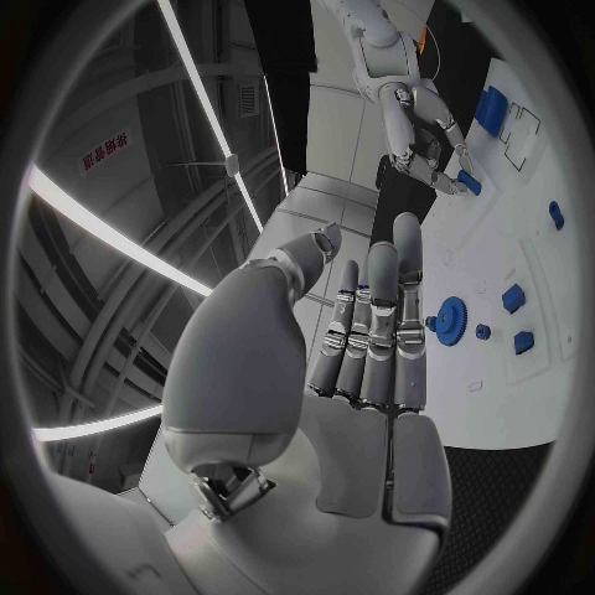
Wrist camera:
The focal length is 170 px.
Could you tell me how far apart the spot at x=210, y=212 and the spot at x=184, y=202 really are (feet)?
1.6 ft
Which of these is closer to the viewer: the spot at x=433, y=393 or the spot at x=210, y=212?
the spot at x=433, y=393
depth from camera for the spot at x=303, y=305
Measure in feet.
4.4 ft
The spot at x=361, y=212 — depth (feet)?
6.3 ft
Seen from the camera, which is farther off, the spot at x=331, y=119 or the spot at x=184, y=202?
the spot at x=184, y=202
